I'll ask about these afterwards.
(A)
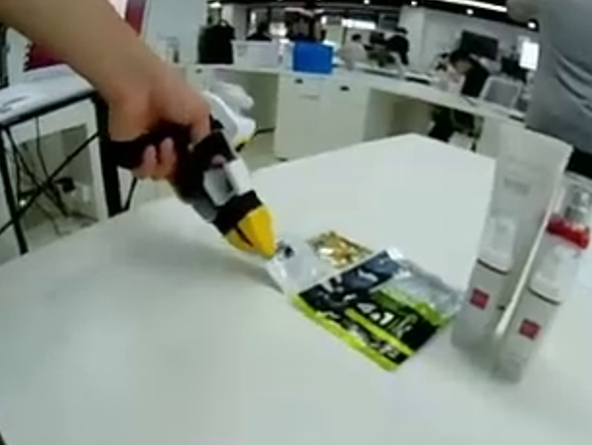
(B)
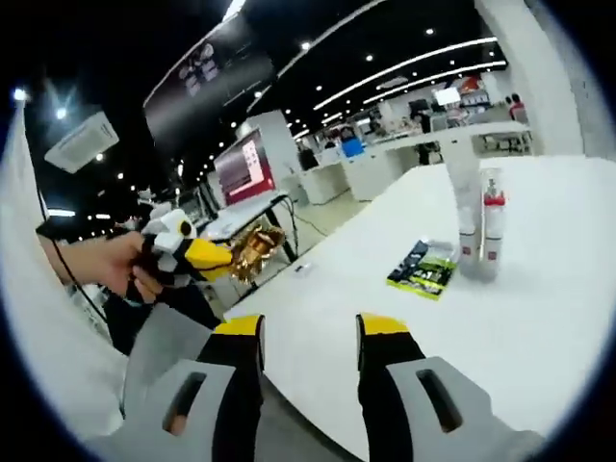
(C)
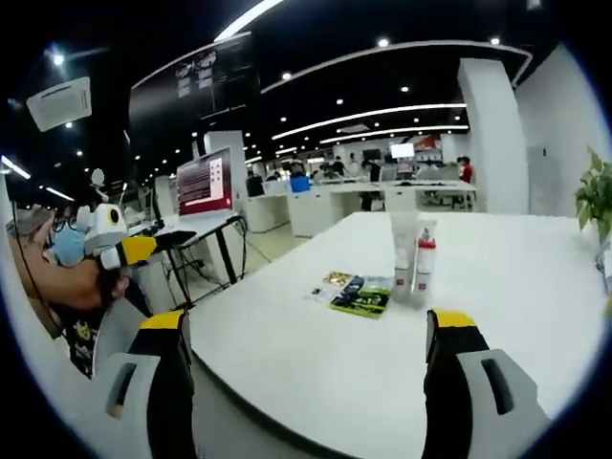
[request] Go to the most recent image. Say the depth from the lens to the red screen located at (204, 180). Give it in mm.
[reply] ~686 millimetres
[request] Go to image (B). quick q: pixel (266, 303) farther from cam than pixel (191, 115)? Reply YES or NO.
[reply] NO
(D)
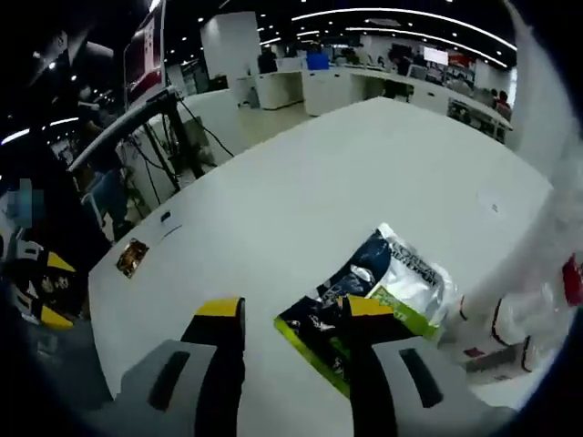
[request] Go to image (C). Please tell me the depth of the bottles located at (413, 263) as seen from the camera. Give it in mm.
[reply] ~356 millimetres
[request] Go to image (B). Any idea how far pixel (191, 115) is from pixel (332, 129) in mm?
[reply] ~5299 millimetres
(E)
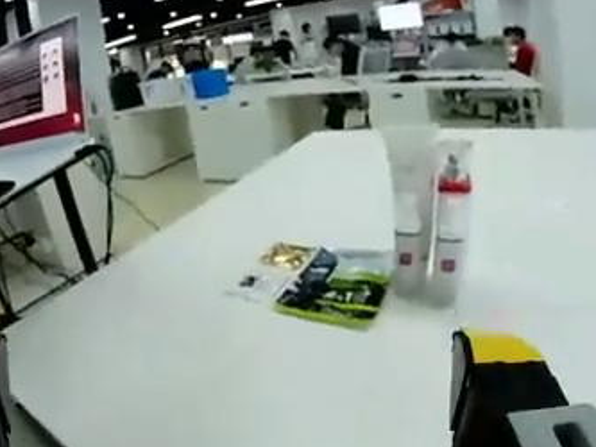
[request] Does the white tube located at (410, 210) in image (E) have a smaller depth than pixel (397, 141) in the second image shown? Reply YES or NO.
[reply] YES
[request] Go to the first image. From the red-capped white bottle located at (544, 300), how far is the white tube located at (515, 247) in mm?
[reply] ~48 millimetres
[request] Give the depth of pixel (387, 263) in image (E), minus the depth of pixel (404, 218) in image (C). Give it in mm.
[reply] 128 millimetres
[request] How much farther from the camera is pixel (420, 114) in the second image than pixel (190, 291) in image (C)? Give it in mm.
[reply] 1027 millimetres
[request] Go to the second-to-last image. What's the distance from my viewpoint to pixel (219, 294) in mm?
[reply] ~178 millimetres
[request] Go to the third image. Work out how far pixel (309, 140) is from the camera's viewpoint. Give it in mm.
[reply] ~5598 millimetres
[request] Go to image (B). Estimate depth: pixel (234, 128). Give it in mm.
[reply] ~4570 millimetres
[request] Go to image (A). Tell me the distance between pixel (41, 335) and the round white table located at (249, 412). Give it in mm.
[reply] ~203 millimetres
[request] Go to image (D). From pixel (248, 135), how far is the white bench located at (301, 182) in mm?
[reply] ~2484 millimetres
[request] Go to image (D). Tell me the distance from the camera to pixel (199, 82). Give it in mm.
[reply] ~3426 millimetres
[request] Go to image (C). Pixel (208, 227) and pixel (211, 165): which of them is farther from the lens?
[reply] Pixel (211, 165)
